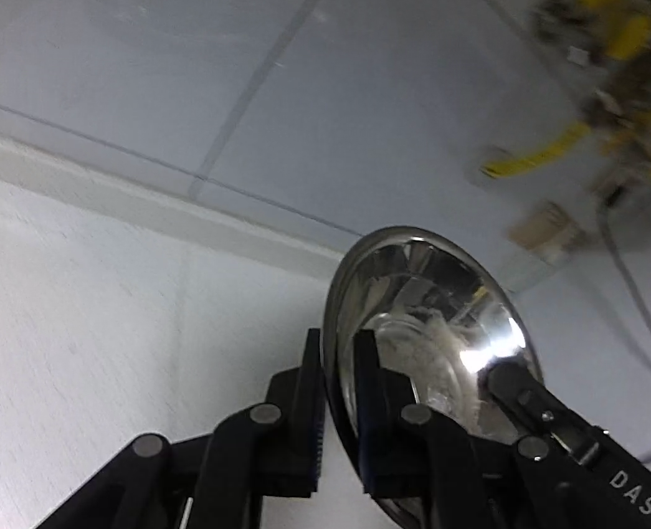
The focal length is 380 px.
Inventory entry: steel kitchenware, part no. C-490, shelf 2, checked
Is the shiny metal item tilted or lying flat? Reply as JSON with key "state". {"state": "tilted"}
Checking: how far is the shiny steel bowl @ (429,318) from the spot at (116,303)? Tell me briefly. Around 29.8 cm, point to point.
Work out which of the spot at (138,218) and the spot at (572,259) is closer to the camera. Tell me briefly. The closer one is the spot at (138,218).
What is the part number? C-490
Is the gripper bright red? No, the gripper is black.
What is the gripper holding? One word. Bowl
Work out how far the shiny steel bowl @ (429,318) is from the camera's viewpoint. Tell me briefly. I'd say 15.6 cm.
